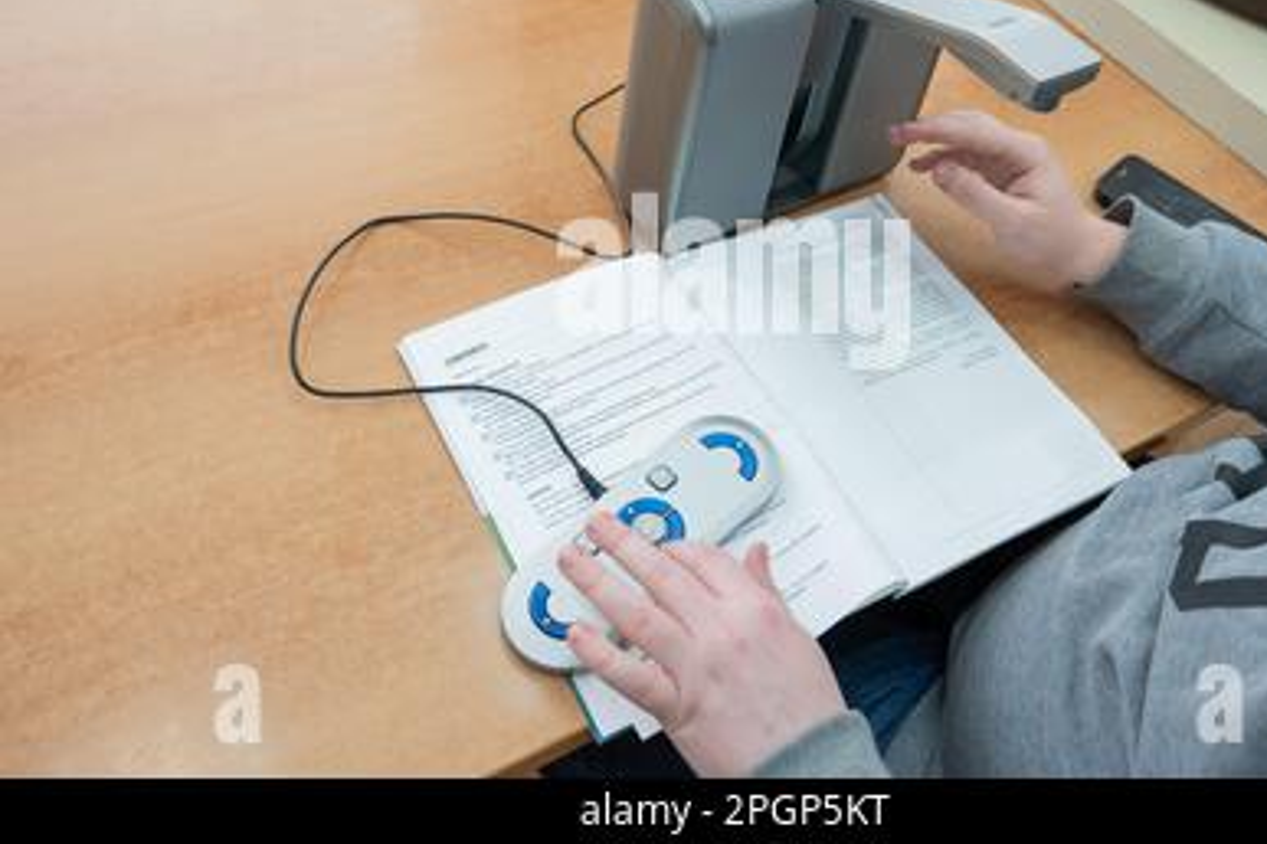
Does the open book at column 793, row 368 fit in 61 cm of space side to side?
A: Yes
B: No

A

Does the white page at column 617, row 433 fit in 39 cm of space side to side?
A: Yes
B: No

A

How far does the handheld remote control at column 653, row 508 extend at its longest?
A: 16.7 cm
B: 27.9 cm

A

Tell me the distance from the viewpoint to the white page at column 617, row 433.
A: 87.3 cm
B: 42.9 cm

A

